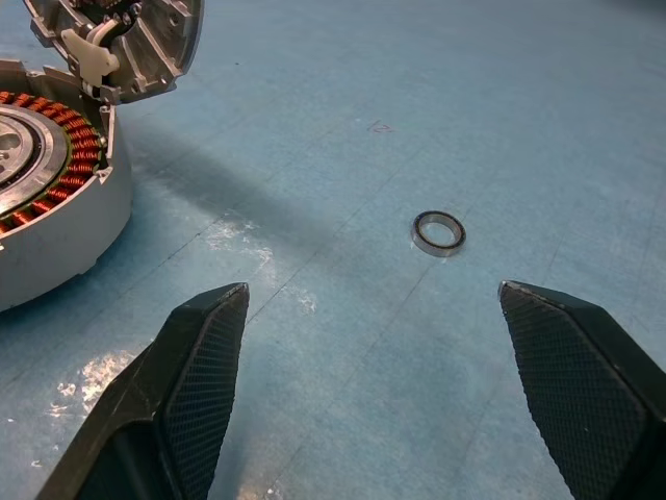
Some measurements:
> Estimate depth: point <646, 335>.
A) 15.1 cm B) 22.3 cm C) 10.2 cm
A)
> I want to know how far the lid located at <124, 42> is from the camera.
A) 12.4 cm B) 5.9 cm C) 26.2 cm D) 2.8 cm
A)
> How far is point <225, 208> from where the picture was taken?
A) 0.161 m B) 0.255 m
A)
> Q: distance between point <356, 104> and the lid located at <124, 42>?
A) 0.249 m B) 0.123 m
B)
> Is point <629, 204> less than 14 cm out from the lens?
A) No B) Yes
A)
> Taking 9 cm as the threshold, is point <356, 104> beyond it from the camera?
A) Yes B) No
A)
